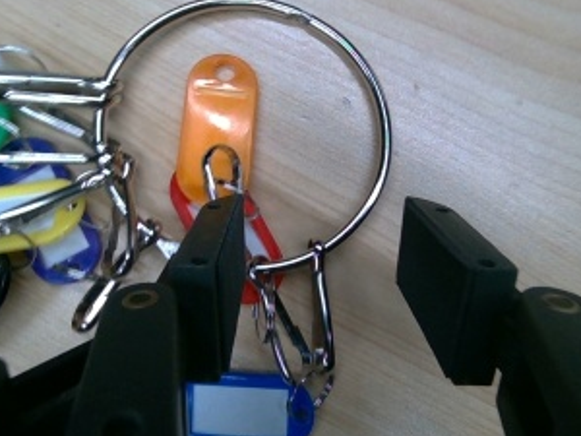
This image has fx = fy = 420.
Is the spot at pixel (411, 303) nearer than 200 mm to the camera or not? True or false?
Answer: True.
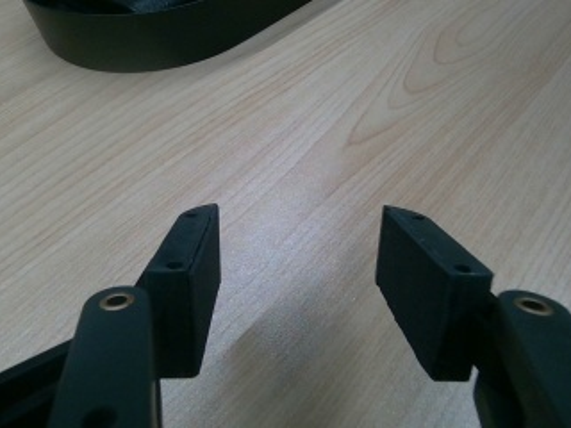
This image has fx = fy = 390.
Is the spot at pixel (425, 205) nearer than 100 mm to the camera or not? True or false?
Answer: False.
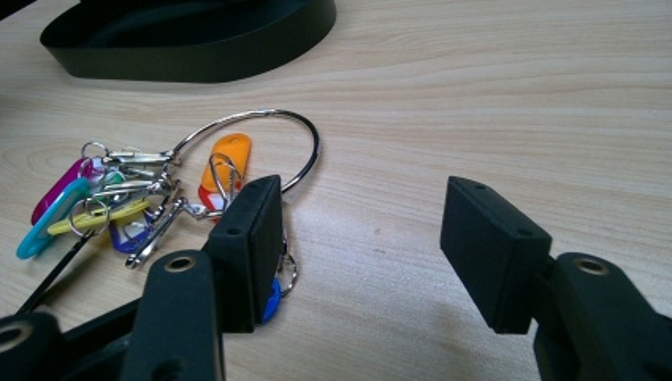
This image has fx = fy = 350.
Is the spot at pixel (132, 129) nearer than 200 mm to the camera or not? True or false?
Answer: False.
